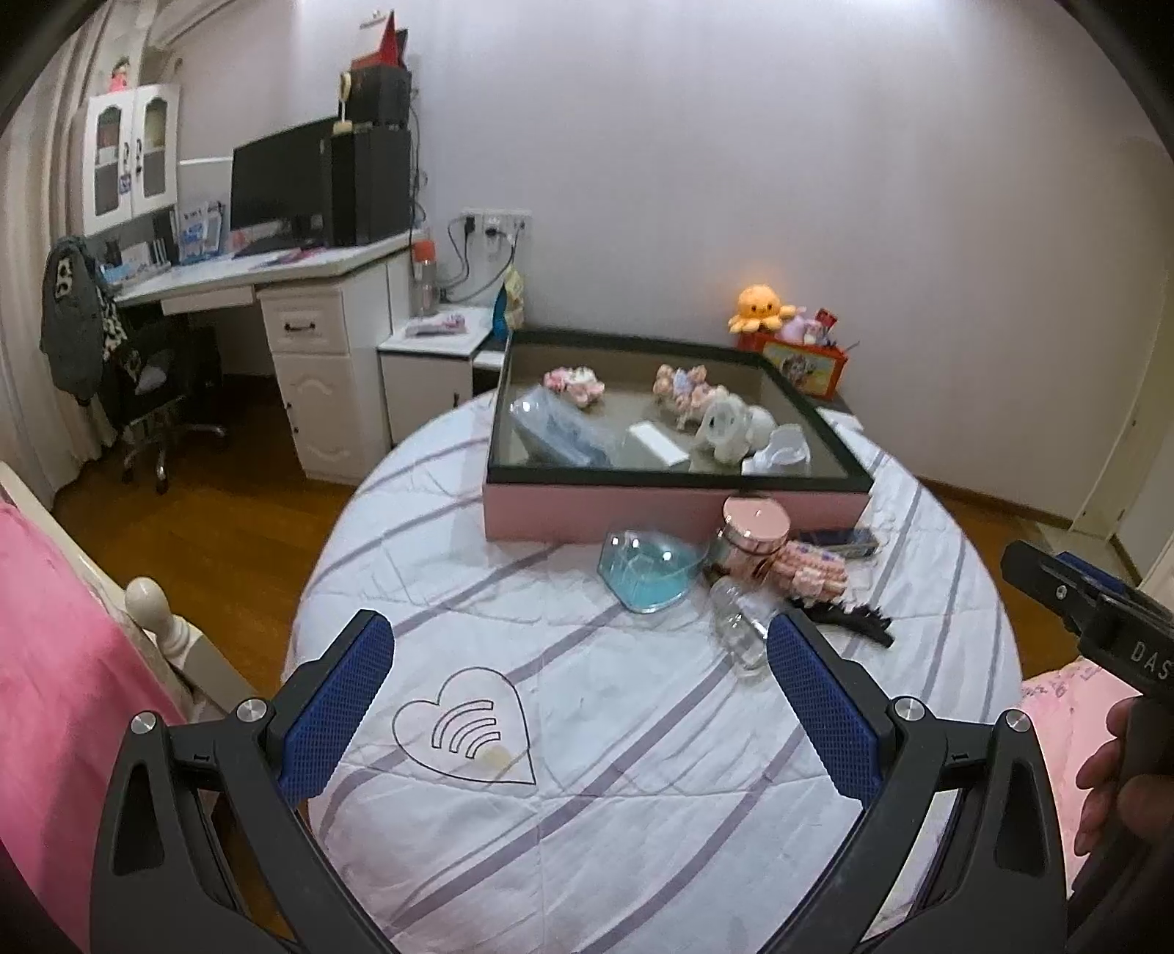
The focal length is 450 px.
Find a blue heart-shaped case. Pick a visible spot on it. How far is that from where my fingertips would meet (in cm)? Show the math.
Where the fingertips would meet: pixel (575, 600), depth ≈ 13.1 cm
Blue heart-shaped case: pixel (644, 571), depth ≈ 26.9 cm
Forward = object depth − fingertip depth = 26.9 − 13.1 = 13.8 cm
Right of the fingertips ≈ 4.2 cm
Down from the fingertips ≈ 1.9 cm
Total distance = √(forward² + right² + down²) = √(13.8² + 4.2² + 1.9²) = 14.5 cm
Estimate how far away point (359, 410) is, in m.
1.18
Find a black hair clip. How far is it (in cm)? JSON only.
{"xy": [855, 620], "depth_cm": 24.4}
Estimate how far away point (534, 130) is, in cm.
108.3
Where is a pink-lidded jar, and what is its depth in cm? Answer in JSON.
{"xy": [751, 535], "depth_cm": 24.4}
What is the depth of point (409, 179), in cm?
113.6
